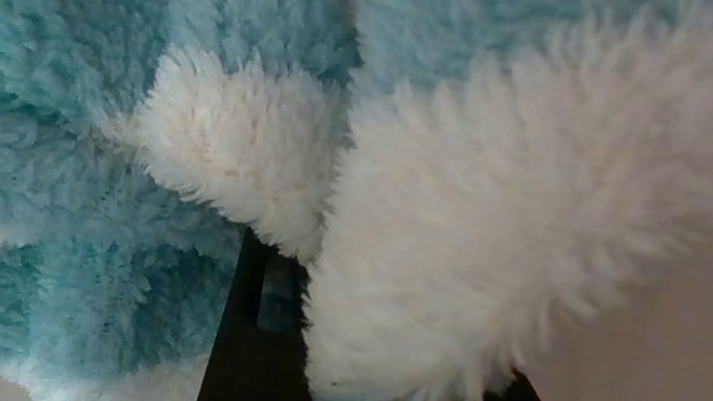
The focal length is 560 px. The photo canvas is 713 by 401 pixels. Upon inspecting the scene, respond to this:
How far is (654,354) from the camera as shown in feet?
0.537

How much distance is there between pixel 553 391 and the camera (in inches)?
6.14

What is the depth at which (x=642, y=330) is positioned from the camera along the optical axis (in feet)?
0.542

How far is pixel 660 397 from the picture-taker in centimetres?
16.0

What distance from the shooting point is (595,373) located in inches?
6.28

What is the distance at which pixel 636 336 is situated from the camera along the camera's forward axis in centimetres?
16.4

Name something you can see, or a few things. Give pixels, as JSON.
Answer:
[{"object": "cloth", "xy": [292, 130]}]

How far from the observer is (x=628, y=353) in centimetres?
16.3
